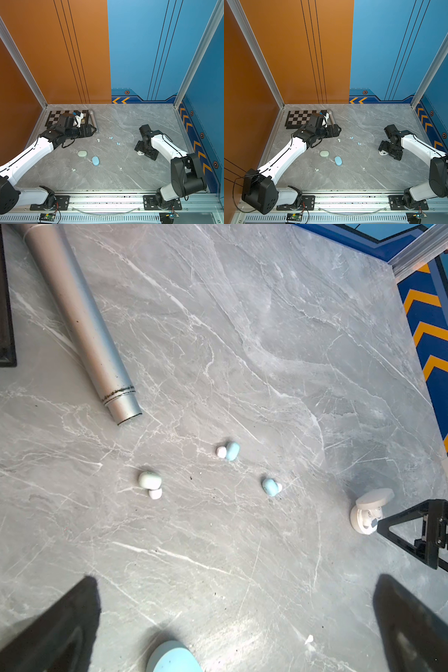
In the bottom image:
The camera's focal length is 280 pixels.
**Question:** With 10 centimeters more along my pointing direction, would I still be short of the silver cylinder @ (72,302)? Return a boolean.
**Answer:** True

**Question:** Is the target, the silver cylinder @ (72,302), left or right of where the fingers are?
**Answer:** left

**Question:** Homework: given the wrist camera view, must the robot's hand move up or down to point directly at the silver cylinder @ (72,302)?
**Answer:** up

